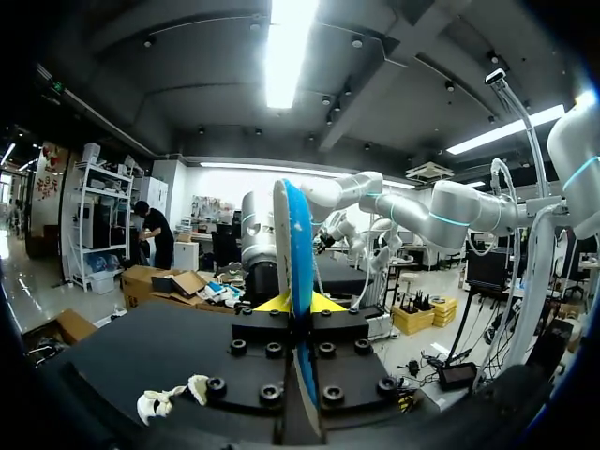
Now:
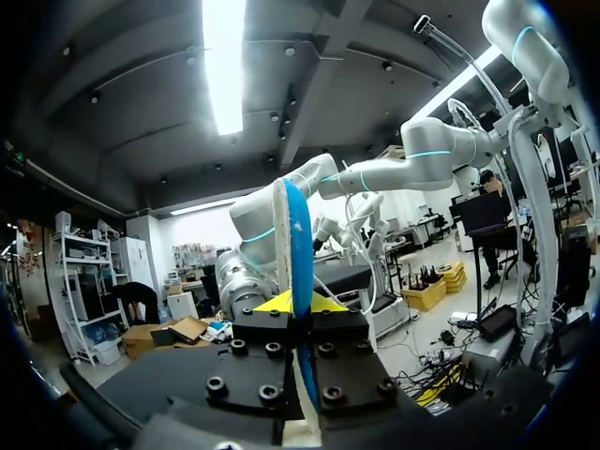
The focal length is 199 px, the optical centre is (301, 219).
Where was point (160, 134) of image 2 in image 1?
[209, 88]
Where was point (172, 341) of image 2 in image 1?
[169, 290]
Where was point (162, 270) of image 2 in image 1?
[177, 215]
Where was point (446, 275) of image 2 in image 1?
[437, 307]
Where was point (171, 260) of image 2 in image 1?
[188, 207]
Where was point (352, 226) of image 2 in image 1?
[367, 235]
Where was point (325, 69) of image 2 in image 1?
[388, 72]
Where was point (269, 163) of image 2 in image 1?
[309, 142]
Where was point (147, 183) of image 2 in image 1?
[184, 129]
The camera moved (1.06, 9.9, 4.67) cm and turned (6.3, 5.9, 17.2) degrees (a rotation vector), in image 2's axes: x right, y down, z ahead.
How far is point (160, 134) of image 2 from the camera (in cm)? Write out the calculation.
Match in image 1: (209, 88)
Lens distortion: too large to triangulate
Estimated depth ≈ 254.6 cm
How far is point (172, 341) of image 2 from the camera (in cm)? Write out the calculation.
Match in image 1: (169, 290)
Lens distortion: too large to triangulate
Estimated depth ≈ 94.7 cm
